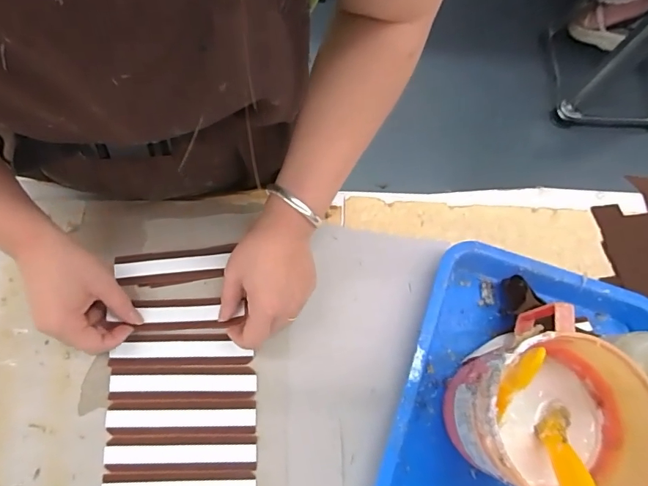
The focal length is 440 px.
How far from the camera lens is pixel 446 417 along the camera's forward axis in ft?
1.35

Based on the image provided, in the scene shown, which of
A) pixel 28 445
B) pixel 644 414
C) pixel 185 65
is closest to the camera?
pixel 185 65

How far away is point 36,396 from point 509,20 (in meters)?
1.76

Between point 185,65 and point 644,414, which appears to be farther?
point 644,414

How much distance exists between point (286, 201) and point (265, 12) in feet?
0.58

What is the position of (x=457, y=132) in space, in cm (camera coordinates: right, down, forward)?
(48.6, -40.7, 173.5)

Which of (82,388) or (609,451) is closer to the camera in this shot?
(609,451)

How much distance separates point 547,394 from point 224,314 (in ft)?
0.96

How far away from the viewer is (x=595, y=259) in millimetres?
493

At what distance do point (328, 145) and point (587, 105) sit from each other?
128.8 centimetres

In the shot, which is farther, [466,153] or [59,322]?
[466,153]

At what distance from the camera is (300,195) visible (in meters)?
0.37

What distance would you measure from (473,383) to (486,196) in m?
0.23

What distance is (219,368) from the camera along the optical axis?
42.0 centimetres

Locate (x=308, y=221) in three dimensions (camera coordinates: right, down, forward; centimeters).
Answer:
(-1.4, -1.8, 38.4)

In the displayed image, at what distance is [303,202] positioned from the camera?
0.38m

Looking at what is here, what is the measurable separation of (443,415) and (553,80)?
141.6 cm

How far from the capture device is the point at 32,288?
0.35m

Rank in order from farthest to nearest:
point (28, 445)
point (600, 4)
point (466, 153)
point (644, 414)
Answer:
point (466, 153) → point (600, 4) → point (28, 445) → point (644, 414)

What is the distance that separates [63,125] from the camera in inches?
10.04

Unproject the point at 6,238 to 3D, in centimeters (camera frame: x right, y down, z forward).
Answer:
(-25.6, -0.4, 33.3)

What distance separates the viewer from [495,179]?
5.412ft

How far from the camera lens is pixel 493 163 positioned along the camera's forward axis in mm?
1658
